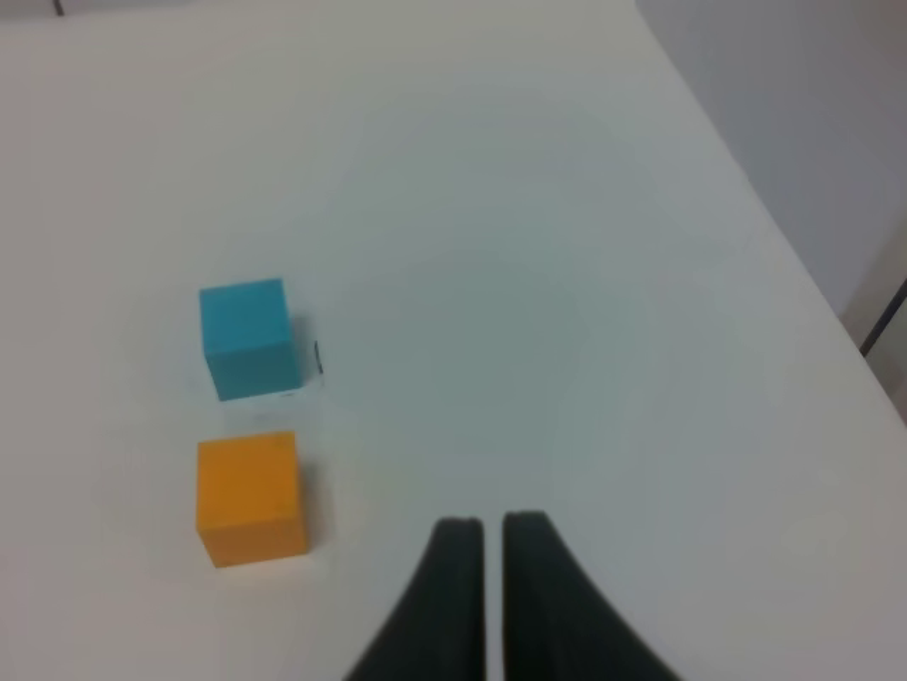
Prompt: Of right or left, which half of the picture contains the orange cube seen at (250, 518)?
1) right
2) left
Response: 2

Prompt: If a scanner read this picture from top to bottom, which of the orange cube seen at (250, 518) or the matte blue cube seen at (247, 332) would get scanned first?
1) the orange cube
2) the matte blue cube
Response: 2

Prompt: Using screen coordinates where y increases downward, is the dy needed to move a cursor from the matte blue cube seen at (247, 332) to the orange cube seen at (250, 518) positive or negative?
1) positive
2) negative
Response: 1

